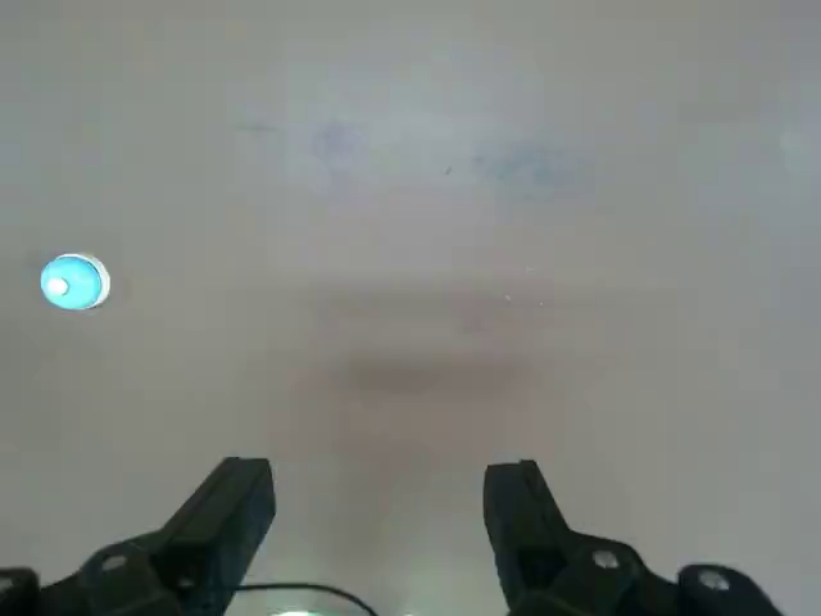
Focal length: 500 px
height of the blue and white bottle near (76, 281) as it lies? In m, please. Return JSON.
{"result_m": 0.038}

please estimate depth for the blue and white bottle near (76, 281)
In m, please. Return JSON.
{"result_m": 0.533}

